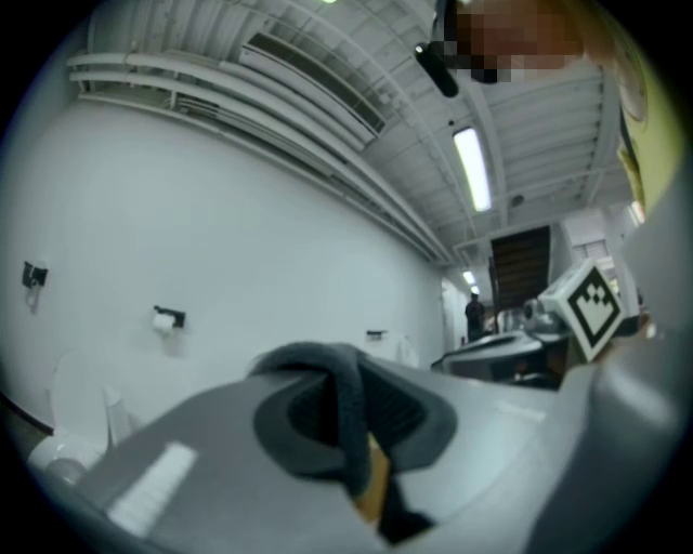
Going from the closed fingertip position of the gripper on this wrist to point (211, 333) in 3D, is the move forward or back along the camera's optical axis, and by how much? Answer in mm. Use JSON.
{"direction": "forward", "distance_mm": 667}

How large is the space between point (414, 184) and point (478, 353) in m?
2.305

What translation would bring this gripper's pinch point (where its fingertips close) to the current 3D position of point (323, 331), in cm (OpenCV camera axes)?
(-20.8, 39.8, 120.0)

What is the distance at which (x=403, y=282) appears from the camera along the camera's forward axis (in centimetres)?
235.8

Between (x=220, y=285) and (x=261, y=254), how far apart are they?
1.143 ft

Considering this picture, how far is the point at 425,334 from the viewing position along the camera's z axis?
2.615 m

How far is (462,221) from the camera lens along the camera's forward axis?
235.7cm

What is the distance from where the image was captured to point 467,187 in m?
1.773

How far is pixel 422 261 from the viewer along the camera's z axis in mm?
3081

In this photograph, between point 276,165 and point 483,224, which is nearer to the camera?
point 276,165

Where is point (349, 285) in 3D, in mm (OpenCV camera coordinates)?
(18, 76, 1604)

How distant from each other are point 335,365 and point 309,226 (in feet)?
4.753

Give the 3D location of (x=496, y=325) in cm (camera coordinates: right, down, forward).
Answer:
(347.2, 111.6, 294.7)

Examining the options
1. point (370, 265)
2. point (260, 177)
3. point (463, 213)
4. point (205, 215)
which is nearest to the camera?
point (205, 215)

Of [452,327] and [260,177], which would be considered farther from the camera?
[452,327]

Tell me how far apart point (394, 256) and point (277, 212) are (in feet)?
5.532

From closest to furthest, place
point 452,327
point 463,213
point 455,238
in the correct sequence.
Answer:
point 463,213, point 455,238, point 452,327

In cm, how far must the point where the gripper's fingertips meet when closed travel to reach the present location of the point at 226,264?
112.6

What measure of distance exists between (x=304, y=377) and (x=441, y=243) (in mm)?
3005

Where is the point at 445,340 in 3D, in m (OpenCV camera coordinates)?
(2.320, 1.492, 3.390)

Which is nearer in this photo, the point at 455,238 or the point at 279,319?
the point at 279,319

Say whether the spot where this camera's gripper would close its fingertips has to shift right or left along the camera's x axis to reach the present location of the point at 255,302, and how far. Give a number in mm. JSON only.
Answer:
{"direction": "left", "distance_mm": 621}

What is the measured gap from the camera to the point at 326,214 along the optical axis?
1.570m

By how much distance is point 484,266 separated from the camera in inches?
138.93

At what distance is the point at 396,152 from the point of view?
4.868 feet

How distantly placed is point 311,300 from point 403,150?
1798 mm

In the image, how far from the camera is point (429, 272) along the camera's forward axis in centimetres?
324.9
